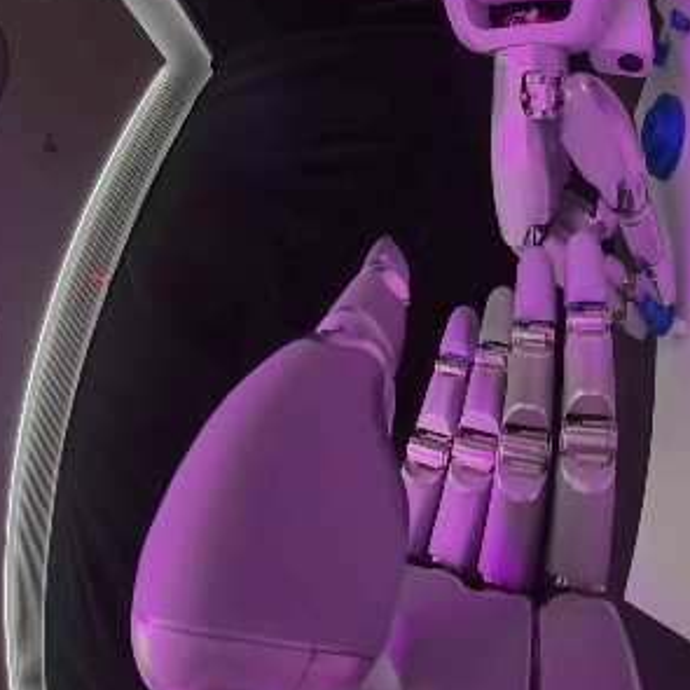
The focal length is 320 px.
1. I want to know how far point <197, 223> is from the camera. Give it in cm.
Estimated at 89.8 cm.
2. How distant is point <312, 22> from point <197, 223> (cm)?
It's about 70.8 cm.
3. depth of point <319, 85> relative to point <447, 76>, how much more
Give it in cm.
16.2 cm behind.
4. Where along the depth axis is point <199, 204>, counting from the camera (cm)?
Its depth is about 91.7 cm.
5. Depth ordering question: point <312, 22> in front of point <478, 235> relative to the camera? (yes/no)
No
6. Could you tell me how far apart point <447, 76> and point <199, 204> really are (cm)?
Looks like 76.7 cm.
7. What's the distance to point <246, 342> from the camera position (cm)?
About 71.7 cm.
